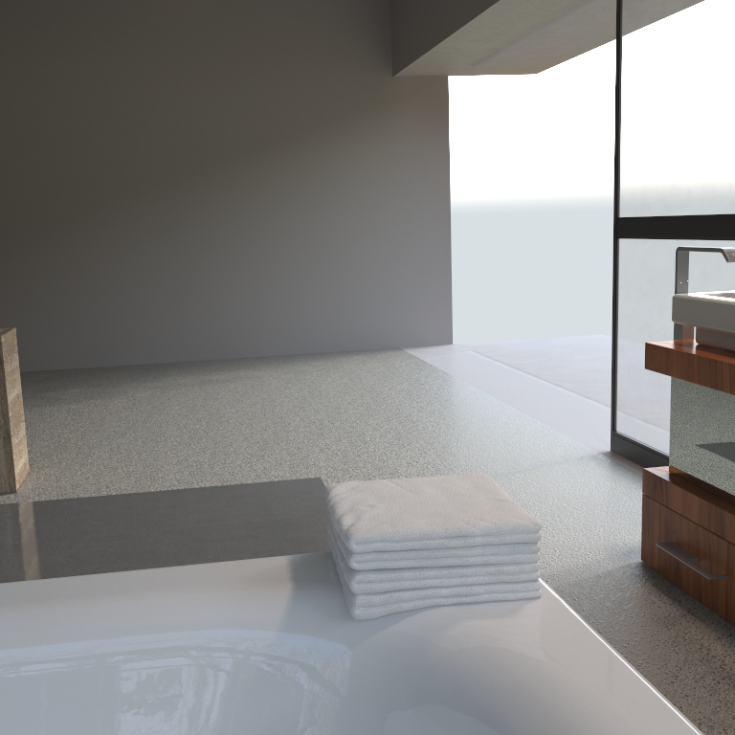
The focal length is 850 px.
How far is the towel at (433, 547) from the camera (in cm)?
147.8
